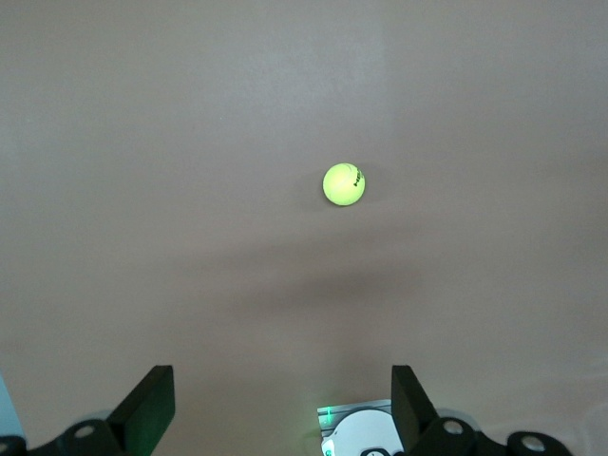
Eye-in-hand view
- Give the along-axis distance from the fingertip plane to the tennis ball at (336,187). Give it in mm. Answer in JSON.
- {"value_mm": 414}
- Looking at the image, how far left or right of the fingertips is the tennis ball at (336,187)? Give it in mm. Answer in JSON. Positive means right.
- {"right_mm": 55}
